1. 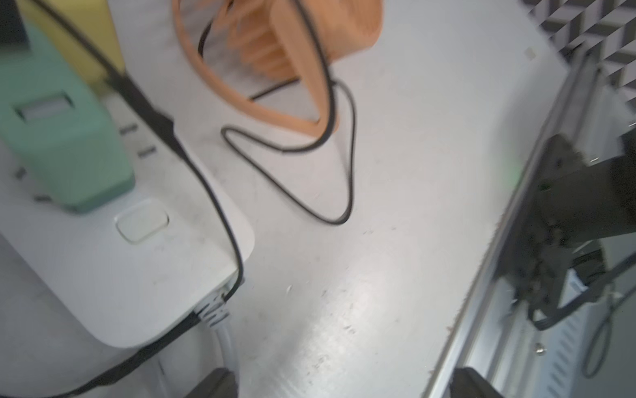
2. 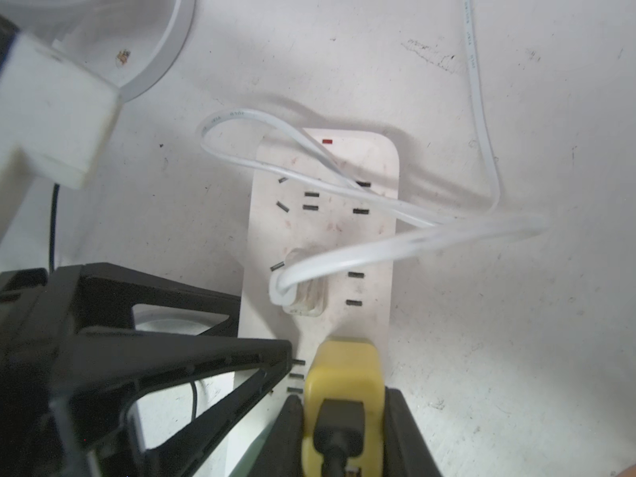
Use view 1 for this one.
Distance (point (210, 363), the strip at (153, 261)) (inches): 2.8
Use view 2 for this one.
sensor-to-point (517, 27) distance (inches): 6.5
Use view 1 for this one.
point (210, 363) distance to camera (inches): 5.8
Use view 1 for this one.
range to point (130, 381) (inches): 5.2
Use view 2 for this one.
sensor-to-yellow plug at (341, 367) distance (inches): 3.0
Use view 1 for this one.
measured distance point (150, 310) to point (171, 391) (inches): 2.5
